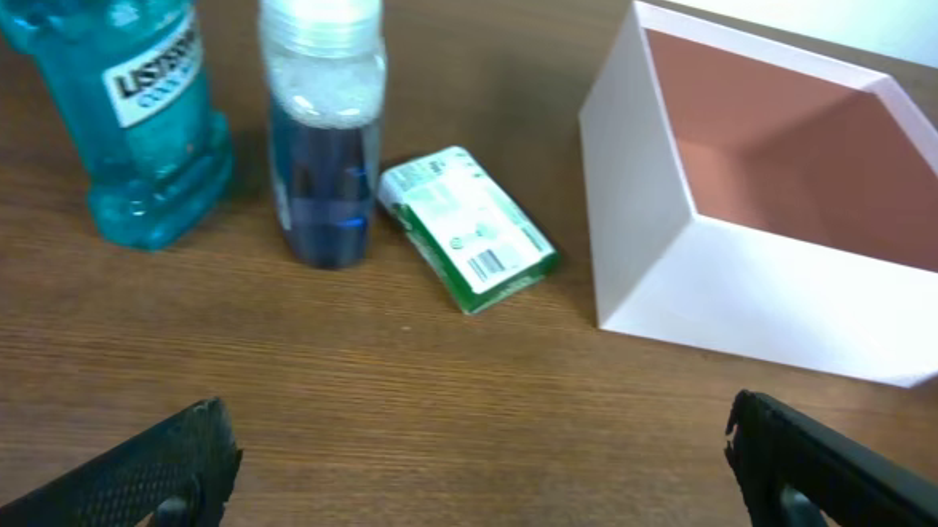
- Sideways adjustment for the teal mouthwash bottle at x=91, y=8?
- Left by 123 mm.
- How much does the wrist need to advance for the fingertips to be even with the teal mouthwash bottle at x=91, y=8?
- Approximately 102 mm.
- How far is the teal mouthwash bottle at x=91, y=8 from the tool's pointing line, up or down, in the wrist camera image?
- Up by 67 mm.
